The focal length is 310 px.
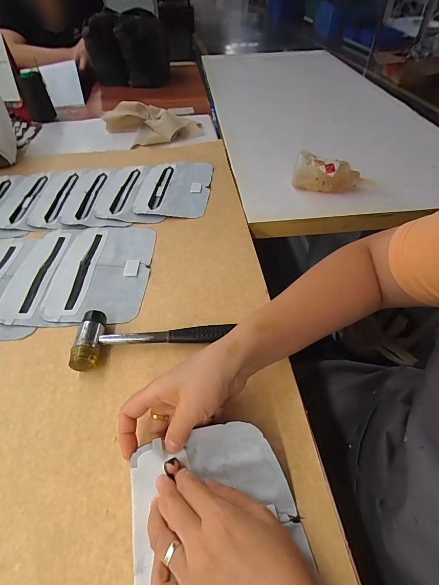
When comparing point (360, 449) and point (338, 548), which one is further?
point (360, 449)

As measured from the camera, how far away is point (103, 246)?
18.98 inches

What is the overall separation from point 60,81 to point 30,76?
0.901ft

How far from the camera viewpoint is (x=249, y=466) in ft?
0.88

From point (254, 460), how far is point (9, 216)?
1.789 ft

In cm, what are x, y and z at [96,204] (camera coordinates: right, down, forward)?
(-21.9, -15.7, 55.0)

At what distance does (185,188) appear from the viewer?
1.942 feet

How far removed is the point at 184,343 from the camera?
1.183 ft

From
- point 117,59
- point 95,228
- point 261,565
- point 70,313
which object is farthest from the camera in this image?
point 117,59

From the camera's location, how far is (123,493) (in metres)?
0.27

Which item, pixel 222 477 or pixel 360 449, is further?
pixel 360 449

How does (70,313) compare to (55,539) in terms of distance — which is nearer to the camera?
(55,539)

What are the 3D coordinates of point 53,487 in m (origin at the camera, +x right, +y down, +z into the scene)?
(-0.147, 0.173, 0.274)

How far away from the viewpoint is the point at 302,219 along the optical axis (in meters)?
0.52

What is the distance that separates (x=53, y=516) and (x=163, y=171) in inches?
22.51

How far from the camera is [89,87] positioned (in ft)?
3.36

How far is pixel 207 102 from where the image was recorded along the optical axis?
2.948 feet

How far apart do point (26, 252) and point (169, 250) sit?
0.721 feet

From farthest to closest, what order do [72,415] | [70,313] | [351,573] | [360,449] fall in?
[70,313] → [360,449] → [72,415] → [351,573]

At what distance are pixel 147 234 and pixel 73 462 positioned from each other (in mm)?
337

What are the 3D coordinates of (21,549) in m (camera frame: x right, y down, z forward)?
(-0.158, 0.205, 0.246)

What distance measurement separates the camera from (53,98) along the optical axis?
1014 millimetres

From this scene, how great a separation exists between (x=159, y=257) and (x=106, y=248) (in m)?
0.09
